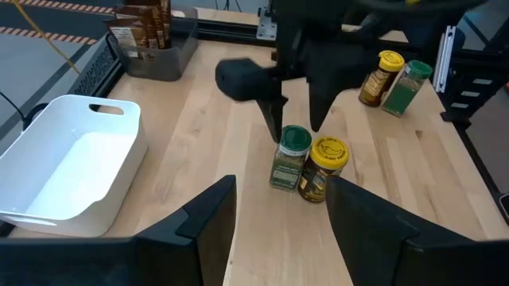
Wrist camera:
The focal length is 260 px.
Input: Before I do anything, I need to know how wide the green-lidded spice jar at (294,145) is. [inches] Leave out the unit.
Output: 1.6
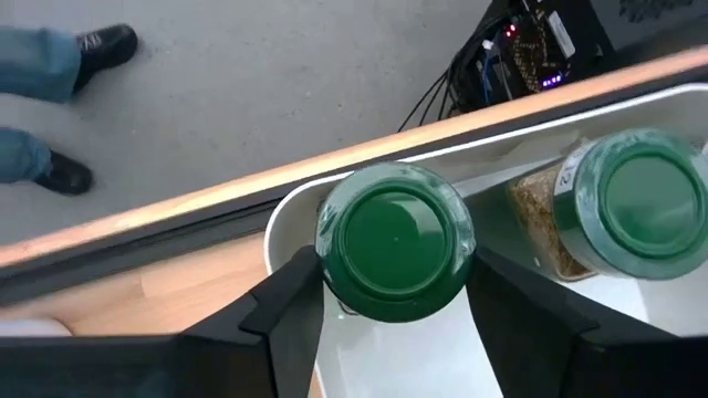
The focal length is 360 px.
Input: Before I do anything, I need to know how wide the green-lidded jar at (394,243) is. [inches] Leave out the unit.
Output: 1.6
